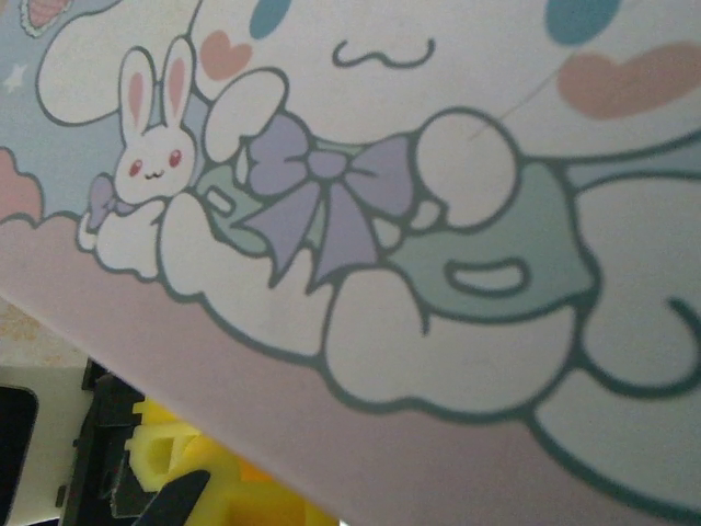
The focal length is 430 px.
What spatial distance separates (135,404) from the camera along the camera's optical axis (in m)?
0.143

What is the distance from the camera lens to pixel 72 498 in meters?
0.139

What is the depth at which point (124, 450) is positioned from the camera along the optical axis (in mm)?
139

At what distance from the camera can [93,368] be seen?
0.165 m

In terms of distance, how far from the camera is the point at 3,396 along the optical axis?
12.8cm

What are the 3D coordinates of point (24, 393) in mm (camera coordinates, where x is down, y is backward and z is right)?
(43, -135, -105)

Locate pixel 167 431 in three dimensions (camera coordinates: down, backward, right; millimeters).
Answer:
(54, -134, -59)

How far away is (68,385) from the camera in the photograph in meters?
0.155

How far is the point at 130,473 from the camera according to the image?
0.434 feet

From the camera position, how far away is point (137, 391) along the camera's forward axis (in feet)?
0.477

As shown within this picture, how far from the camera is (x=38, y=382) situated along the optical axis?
0.144 meters

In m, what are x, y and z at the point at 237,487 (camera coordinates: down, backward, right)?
(0.032, -0.060, -0.017)
